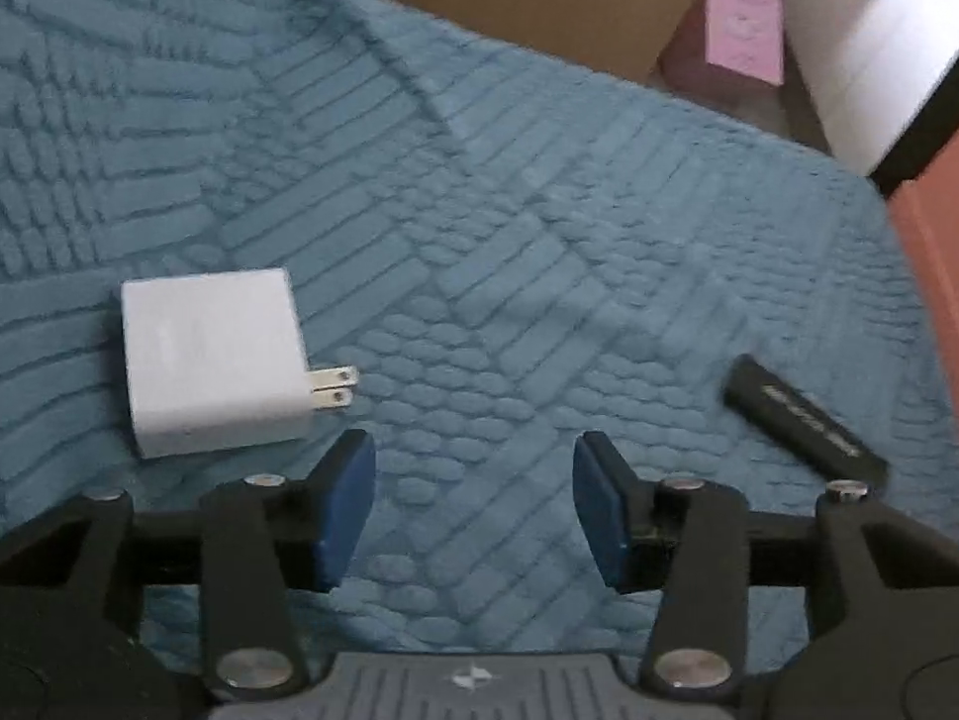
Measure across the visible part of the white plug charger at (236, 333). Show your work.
Physical size ≈ 5.2 cm
Edges: (230, 272), (249, 444)
Size in the image = √((249 − 230)² + (444 − 272)²) = 173 px
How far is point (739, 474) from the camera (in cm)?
26.1
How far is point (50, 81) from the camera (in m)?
0.160
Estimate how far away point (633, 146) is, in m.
0.360
